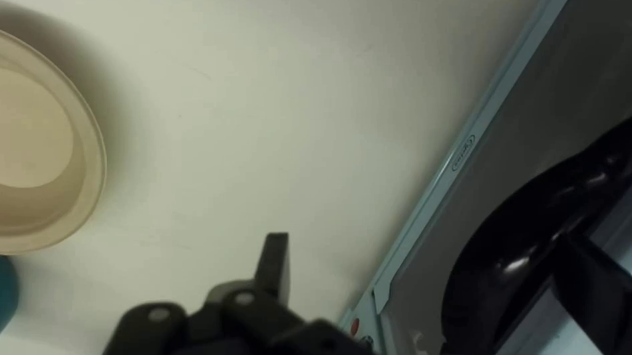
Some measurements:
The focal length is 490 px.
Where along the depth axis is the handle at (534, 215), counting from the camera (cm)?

16.4

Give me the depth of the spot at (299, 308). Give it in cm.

42.1

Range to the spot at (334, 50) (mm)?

331

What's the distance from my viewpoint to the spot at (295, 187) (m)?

0.372

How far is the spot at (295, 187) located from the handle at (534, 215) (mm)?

227

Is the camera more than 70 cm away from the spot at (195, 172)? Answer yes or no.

no

